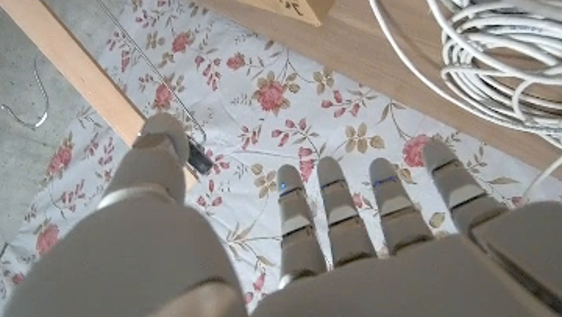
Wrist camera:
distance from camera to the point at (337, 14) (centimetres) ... 39
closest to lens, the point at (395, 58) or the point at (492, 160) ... point at (395, 58)
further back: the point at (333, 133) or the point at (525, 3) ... point at (333, 133)
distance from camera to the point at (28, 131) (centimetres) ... 102
